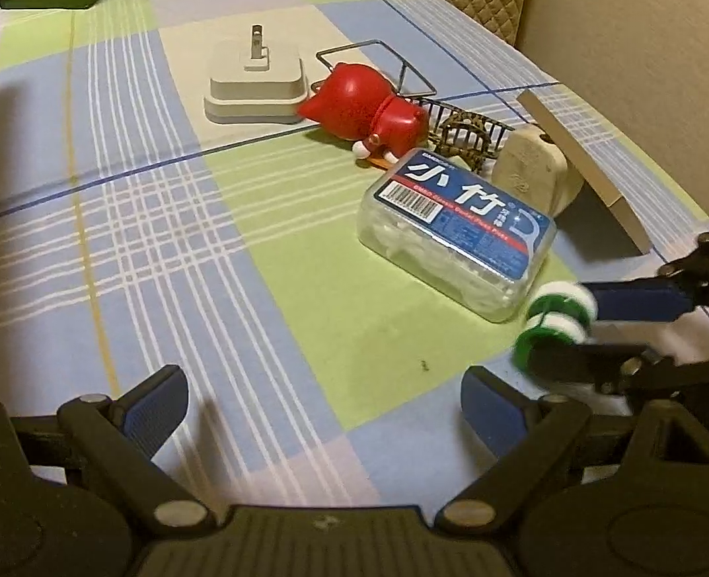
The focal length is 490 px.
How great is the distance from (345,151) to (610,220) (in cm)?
17.0

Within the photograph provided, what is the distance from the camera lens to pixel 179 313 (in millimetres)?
201

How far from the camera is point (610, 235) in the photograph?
0.882 ft

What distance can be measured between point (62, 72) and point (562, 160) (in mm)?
342

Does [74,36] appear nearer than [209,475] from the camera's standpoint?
No

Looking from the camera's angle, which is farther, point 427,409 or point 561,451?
point 427,409

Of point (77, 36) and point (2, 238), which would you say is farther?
point (77, 36)

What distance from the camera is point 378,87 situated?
259 millimetres

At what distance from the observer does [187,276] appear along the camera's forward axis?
0.213 m

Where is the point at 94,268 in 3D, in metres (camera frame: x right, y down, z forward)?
(-0.120, -0.008, 0.207)

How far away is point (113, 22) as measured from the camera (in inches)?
13.64

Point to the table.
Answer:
[180, 255]

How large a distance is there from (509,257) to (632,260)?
11.2cm

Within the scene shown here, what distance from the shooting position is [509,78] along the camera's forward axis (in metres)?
0.367

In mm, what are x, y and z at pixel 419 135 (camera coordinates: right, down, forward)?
(36, -84, 262)

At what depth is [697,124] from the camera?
65.4cm

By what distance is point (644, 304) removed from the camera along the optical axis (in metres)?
0.180

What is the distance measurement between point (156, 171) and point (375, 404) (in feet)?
0.554
